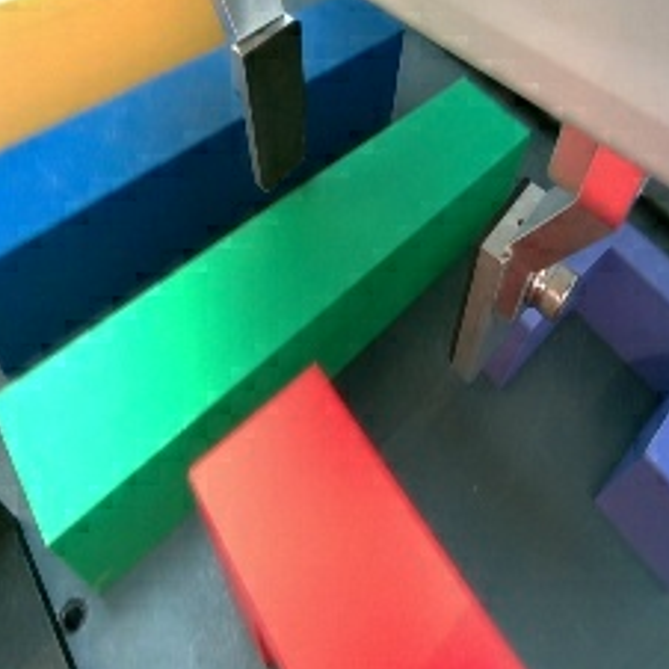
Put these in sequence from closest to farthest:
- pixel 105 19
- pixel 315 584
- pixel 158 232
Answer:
pixel 315 584 < pixel 158 232 < pixel 105 19

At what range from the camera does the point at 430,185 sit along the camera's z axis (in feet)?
0.561

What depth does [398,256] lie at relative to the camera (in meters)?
0.160

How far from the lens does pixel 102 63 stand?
211 mm

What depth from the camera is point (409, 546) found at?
0.080 metres

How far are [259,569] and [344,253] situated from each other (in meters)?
0.092

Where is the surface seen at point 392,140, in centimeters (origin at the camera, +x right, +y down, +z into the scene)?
(2.3, -5.7, 18.1)

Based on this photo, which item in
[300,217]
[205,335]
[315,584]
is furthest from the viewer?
[300,217]

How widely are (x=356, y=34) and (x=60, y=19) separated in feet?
0.411

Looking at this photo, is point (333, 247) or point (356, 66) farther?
point (356, 66)

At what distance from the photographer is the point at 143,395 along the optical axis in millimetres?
124

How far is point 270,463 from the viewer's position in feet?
0.279

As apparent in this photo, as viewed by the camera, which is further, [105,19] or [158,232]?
[105,19]

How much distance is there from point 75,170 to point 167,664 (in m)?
0.123

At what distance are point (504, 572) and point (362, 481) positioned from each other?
8.7cm

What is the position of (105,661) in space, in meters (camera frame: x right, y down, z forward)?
(-0.064, 0.068, 0.127)

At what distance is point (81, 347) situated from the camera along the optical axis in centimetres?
12.9

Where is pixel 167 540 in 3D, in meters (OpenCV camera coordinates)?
(-0.052, 0.048, 0.143)

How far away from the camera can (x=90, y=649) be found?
12.8 centimetres

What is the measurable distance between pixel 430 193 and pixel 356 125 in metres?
0.079

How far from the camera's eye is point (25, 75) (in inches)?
7.58

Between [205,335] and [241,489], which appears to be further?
[205,335]

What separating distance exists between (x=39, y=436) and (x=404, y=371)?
118 millimetres
